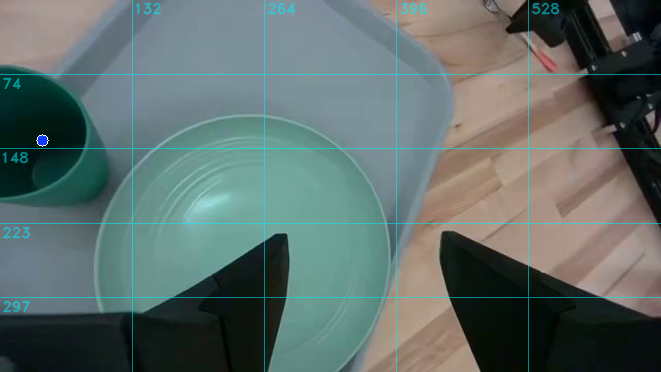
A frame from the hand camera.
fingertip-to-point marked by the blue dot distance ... 28.7 cm
